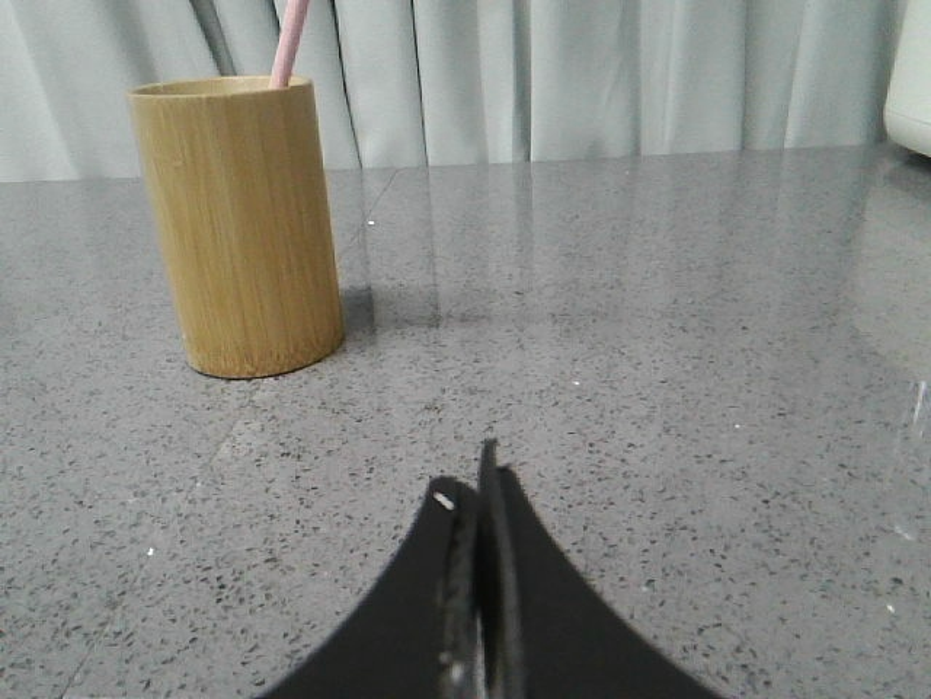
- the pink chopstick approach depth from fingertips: 8.9 in.
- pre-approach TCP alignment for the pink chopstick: Left 3.2 in and up 2.7 in.
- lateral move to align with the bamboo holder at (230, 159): Left 4.0 in.
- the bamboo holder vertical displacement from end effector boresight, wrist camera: Up 1.3 in.
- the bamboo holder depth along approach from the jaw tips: 8.2 in.
